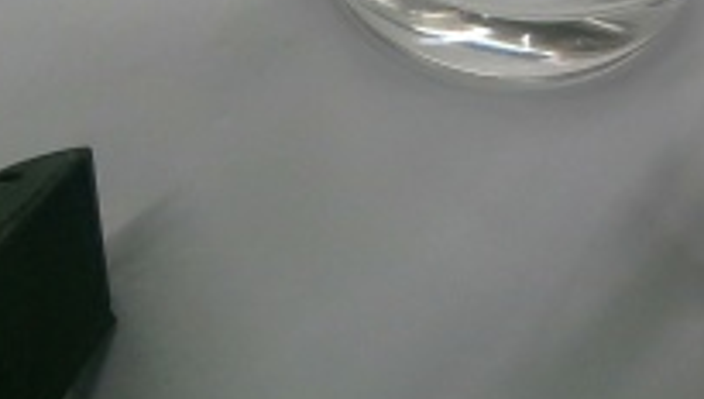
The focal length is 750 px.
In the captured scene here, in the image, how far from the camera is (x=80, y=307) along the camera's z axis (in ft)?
0.276

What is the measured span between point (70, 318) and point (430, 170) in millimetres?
56

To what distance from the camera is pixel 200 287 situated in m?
0.106

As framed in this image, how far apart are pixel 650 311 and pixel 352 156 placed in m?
0.048

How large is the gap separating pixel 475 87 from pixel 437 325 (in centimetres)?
3.9

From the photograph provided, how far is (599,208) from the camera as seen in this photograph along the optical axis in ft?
0.365

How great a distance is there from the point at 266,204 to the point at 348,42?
3.1 centimetres

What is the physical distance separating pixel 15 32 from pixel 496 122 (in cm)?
8.0

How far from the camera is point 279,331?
0.342 feet

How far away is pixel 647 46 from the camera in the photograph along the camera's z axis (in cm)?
12.2

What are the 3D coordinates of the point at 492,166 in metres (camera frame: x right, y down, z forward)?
(0.021, -0.005, 0.114)

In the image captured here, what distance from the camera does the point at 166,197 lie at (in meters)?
0.111

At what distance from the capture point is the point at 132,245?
108 millimetres

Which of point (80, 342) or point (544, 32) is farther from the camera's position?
point (544, 32)

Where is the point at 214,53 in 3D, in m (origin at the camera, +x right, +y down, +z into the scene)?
(-0.022, -0.024, 0.121)

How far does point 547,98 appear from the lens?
11.8 centimetres

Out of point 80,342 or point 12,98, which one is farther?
point 12,98

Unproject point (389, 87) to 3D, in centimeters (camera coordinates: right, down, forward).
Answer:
(0.6, -1.8, 11.9)

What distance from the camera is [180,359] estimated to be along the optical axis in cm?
10.3

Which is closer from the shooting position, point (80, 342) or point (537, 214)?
point (80, 342)

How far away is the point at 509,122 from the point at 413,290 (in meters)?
0.031
